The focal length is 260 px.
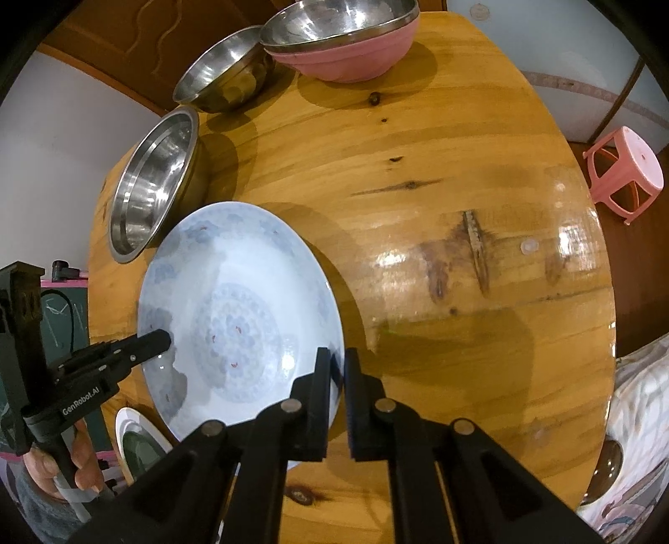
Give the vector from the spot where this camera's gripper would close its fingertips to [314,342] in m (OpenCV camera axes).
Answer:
(-0.013, -0.007, 0.008)

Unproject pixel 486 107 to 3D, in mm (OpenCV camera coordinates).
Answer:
(109, -131, 127)

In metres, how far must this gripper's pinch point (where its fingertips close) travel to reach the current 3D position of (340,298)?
0.04

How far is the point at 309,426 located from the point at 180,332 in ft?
0.51

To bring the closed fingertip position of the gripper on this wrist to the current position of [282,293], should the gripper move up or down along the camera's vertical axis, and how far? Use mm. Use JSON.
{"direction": "up", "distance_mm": 33}

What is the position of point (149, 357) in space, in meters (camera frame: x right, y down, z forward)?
(-0.143, 0.053, 0.154)

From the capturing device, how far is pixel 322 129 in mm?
165

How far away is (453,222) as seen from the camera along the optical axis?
133mm

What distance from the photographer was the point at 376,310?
0.14 metres

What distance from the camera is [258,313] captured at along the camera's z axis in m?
0.16

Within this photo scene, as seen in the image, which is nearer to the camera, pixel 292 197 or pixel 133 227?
pixel 292 197

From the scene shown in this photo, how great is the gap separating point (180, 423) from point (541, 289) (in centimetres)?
26.0

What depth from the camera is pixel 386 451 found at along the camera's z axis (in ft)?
0.21

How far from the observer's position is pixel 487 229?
12.6cm

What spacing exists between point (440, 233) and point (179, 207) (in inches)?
7.00

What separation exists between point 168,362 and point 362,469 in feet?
0.54

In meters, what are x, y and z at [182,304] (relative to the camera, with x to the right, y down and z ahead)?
(-0.118, 0.013, 0.173)

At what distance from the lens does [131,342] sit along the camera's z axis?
0.15m

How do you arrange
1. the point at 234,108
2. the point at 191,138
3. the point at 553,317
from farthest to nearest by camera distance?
the point at 234,108 > the point at 191,138 > the point at 553,317

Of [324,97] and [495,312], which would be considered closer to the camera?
[495,312]

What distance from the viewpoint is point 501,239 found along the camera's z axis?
0.12 metres

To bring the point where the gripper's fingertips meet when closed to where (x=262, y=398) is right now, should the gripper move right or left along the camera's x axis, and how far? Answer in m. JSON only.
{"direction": "left", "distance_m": 0.049}

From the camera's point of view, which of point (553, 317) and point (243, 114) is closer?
point (553, 317)

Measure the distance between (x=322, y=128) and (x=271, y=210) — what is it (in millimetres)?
74

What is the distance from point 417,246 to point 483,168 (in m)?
0.07

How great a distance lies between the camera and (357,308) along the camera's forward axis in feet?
0.48

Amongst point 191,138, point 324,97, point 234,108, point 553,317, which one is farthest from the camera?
point 234,108
